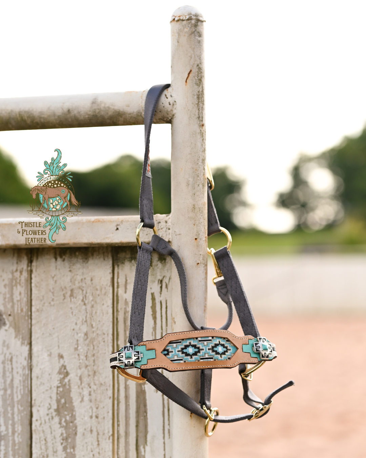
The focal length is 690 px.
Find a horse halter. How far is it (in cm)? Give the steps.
Position in the image: (202, 337)
Opposite edges: (147, 92), (219, 422)
Size in the image = √((219 - 147)² + (422 - 92)²) = 338 px
True size ≈ 60.0 cm
Distance from the camera = focal length × true size / size in the image = 690 × 60.0 / 338 = 122.5 cm
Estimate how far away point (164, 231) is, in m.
1.29
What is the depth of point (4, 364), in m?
1.33
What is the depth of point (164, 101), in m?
1.28
